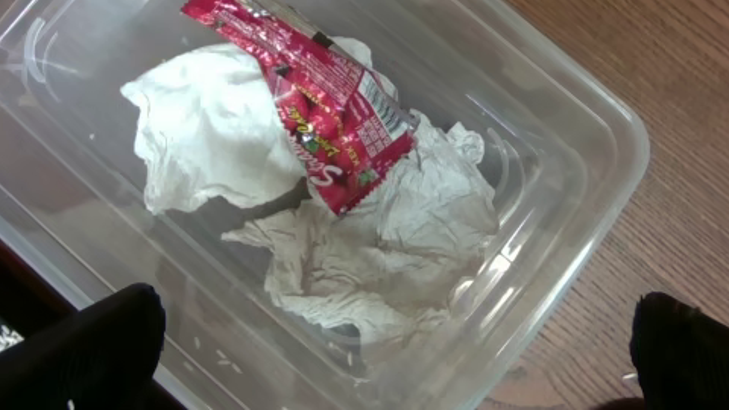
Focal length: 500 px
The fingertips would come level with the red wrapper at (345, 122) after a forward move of 6 inches.
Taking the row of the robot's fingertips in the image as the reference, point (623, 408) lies below it.
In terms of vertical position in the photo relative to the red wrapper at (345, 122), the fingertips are further down.
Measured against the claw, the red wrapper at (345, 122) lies left.
